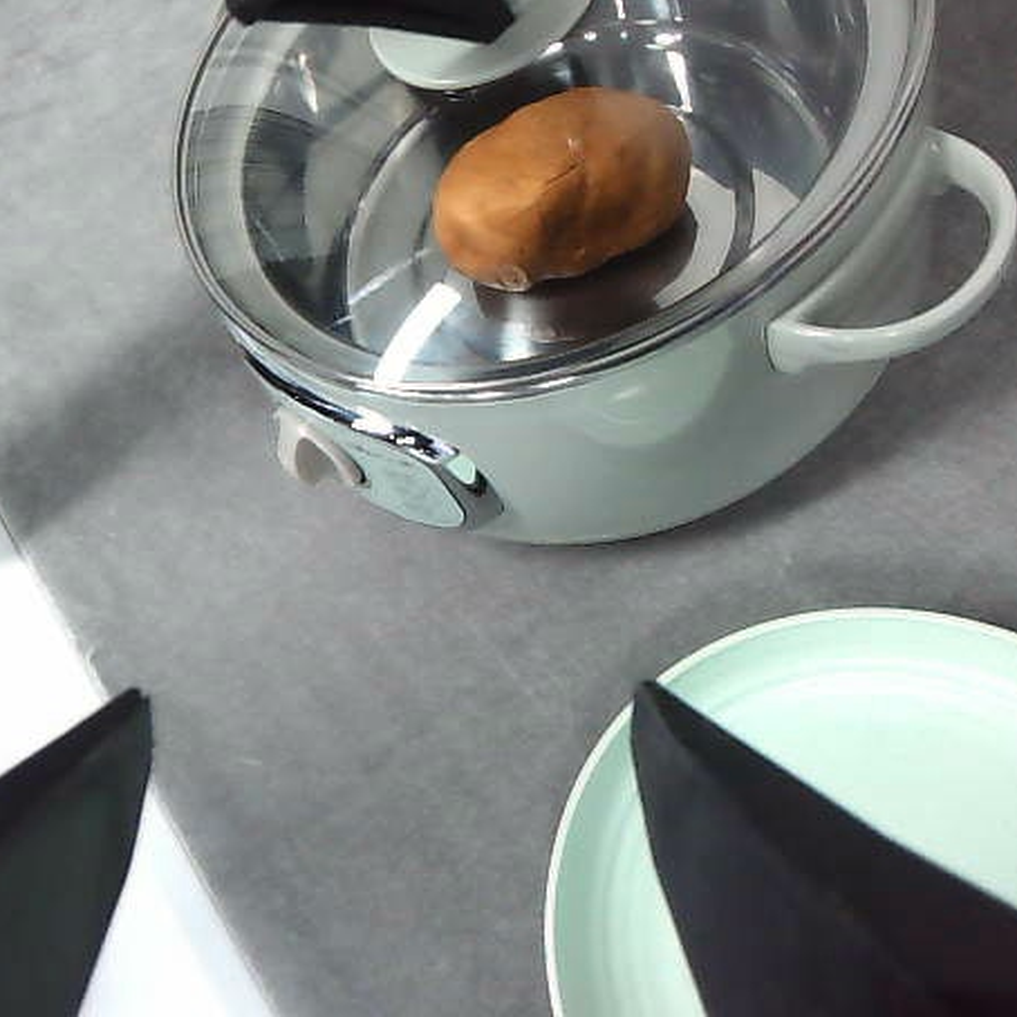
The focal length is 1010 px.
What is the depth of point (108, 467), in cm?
50.5
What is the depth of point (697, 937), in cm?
10.4
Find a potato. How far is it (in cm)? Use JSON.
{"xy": [561, 187], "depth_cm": 34.3}
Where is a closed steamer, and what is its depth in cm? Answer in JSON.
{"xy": [594, 390], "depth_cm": 27.9}
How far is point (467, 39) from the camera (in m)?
0.293
